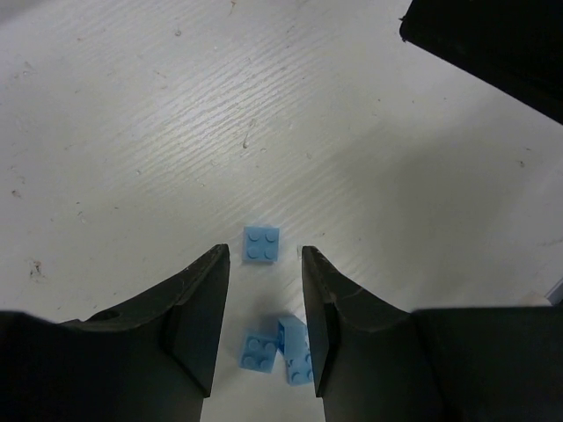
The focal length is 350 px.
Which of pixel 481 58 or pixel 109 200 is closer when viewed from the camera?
pixel 481 58

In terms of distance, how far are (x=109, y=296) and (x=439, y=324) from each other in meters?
0.157

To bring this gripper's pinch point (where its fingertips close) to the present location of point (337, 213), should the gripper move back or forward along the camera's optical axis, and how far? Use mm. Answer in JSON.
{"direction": "forward", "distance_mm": 32}

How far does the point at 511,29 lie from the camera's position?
75 millimetres

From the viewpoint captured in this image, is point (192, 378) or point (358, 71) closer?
point (192, 378)

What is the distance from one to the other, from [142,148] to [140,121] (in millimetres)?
13

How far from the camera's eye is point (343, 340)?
6.0 centimetres

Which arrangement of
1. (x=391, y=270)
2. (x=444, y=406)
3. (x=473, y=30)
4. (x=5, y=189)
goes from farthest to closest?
(x=391, y=270) > (x=5, y=189) > (x=473, y=30) > (x=444, y=406)

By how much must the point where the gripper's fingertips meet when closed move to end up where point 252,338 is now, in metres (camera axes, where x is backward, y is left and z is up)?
(-0.011, 0.008, -0.041)

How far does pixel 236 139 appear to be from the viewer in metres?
0.172

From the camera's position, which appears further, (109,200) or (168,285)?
(109,200)

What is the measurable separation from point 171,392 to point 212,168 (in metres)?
0.115

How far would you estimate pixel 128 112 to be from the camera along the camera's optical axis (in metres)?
0.161

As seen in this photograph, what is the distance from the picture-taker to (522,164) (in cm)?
20.9

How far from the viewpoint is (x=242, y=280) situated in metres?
0.169

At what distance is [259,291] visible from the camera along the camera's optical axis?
171 millimetres

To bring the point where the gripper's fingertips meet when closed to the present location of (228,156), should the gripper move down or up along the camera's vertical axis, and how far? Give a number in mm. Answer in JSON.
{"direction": "up", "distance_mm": 46}

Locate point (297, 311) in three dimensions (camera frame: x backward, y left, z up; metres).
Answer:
(-0.174, -0.007, -0.049)

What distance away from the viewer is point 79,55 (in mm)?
158

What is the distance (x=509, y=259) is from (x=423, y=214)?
6.3 centimetres

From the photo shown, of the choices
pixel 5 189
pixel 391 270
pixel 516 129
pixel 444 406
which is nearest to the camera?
pixel 444 406

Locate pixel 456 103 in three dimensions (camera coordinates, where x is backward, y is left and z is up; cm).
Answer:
(-20.1, -10.2, 6.6)

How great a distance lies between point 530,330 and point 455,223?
180 mm

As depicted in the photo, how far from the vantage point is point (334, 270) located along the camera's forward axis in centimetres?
11.1

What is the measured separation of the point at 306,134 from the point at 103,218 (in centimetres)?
10.7

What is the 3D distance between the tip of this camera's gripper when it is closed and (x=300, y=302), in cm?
4.0

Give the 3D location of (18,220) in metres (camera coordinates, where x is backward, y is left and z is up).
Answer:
(-0.149, 0.116, -0.002)
